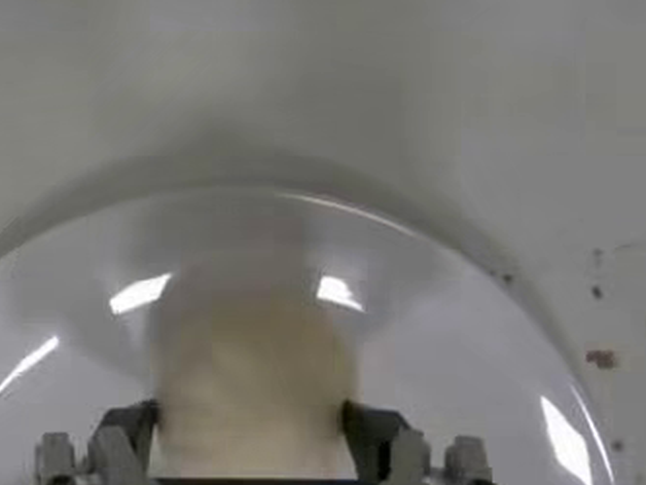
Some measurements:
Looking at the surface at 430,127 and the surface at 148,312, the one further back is the surface at 430,127.
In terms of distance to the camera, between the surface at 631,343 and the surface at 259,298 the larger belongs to the surface at 631,343.
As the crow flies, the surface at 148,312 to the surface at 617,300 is 20.9 centimeters.
